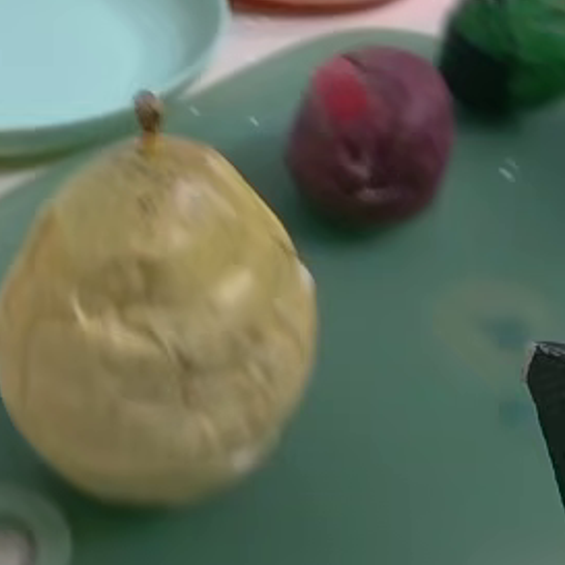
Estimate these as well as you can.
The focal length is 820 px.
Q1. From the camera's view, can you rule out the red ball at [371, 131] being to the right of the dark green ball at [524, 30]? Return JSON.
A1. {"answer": "yes"}

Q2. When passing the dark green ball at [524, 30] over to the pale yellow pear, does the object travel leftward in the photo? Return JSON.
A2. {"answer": "yes"}

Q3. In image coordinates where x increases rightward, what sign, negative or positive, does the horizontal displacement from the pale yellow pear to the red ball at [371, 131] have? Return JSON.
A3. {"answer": "positive"}

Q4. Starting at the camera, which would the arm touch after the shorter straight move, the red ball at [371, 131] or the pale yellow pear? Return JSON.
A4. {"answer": "the pale yellow pear"}

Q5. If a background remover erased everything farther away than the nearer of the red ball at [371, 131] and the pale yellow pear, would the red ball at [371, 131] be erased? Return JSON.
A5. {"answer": "yes"}

